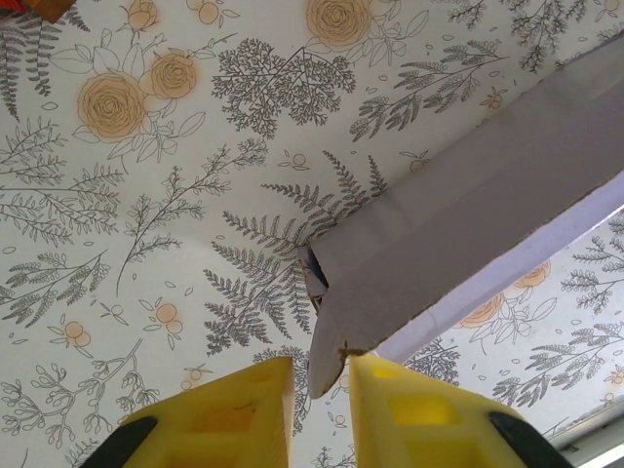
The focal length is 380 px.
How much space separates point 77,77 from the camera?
224 millimetres

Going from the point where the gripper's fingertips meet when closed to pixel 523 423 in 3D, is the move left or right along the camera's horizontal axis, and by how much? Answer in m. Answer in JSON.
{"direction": "right", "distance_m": 0.032}

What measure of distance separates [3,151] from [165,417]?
241 millimetres

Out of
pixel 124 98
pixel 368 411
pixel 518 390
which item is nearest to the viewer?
pixel 368 411

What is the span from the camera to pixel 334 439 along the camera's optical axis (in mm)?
247

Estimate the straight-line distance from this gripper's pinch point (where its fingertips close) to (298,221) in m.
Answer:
0.149

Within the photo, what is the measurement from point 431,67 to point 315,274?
0.146 meters

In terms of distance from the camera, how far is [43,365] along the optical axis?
23.4 cm

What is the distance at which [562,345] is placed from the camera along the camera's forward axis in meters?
0.250

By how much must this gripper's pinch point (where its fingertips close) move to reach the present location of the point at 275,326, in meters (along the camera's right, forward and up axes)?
(-0.027, 0.146, -0.023)

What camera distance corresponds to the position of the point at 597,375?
0.830ft

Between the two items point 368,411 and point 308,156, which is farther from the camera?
point 308,156

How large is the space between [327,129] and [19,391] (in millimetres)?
251

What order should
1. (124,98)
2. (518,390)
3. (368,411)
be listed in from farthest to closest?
1. (518,390)
2. (124,98)
3. (368,411)

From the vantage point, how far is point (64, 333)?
0.766ft

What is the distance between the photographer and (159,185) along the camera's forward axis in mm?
231

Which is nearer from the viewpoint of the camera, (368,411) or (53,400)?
(368,411)

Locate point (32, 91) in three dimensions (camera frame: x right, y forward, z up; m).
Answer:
(-0.168, 0.223, 0.085)

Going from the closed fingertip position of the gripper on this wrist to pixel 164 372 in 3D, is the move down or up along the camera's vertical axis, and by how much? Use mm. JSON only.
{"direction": "down", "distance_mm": 53}

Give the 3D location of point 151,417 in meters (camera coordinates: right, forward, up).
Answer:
(-0.028, 0.064, -0.031)

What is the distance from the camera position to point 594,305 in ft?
0.820

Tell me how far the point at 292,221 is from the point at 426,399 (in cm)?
17.3

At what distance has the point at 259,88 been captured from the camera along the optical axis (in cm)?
23.0

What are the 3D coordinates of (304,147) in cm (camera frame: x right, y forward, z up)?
(-0.7, 23.4, 5.3)

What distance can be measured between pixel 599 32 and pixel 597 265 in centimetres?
14.9

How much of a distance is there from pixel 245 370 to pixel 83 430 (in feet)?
0.736

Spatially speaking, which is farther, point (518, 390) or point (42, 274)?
point (518, 390)
